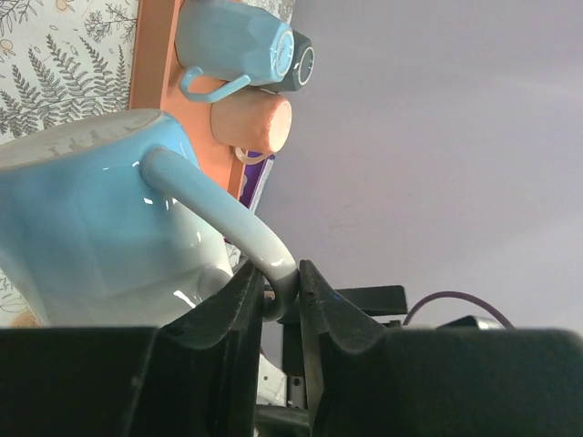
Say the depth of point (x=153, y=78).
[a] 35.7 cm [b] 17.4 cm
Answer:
a
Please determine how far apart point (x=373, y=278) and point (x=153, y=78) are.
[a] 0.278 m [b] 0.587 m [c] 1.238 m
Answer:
b
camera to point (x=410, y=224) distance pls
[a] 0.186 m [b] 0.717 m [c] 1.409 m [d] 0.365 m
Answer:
b
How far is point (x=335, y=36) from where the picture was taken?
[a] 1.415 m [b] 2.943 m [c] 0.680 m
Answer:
c
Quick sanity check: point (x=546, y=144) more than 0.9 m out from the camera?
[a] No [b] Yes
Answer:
a
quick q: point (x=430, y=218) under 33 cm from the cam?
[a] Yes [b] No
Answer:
b
